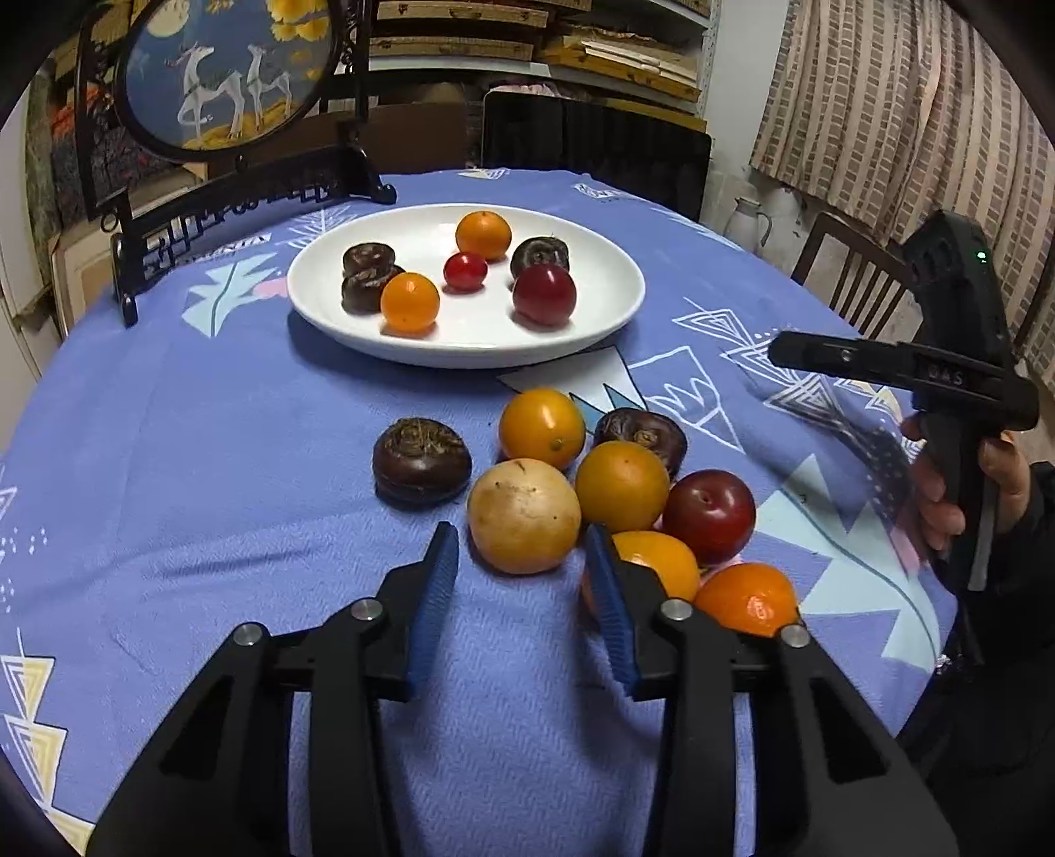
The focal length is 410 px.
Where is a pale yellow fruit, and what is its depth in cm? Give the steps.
Position in the image: (525, 515)
Edge pixels: (510, 459), (537, 573)
Apparent size = sqrt((537 - 510)^2 + (573 - 459)^2) = 117 px
Real size: about 4.1 cm
Distance = focal length * real size / apparent size = 410 * 4.1 / 117 = 14.4 cm
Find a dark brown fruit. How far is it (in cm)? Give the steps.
Position in the image: (422, 462)
Edge pixels: (371, 464), (471, 464)
Apparent size = 471 - 371 = 100 px
Real size: about 4.0 cm
Distance = focal length * real size / apparent size = 410 * 4.0 / 100 = 16.4 cm
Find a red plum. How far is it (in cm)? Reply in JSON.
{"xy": [709, 516], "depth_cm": 13.3}
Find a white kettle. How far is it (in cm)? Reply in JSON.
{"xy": [749, 221], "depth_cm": 117.9}
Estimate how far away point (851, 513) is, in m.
0.17
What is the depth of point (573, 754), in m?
0.10
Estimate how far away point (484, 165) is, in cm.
105.5
